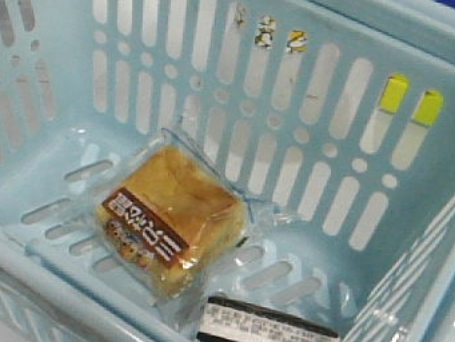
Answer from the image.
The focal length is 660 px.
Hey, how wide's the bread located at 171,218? Roughly 7.6 cm.
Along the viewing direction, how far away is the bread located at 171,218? Roughly 39.3 cm.
